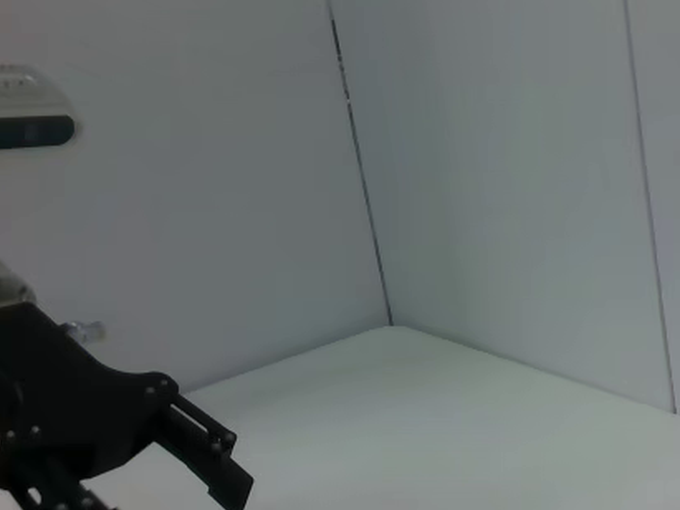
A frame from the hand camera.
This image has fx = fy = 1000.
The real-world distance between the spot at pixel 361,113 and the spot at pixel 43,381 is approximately 22.1 in.
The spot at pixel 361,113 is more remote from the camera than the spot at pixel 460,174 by 5.1 in.
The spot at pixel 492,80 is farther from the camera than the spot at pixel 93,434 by 12.1 in.
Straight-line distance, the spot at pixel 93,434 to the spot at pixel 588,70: 15.3 in.
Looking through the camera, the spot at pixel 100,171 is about 34.8 in away.
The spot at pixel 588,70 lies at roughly 25.3 in from the camera.
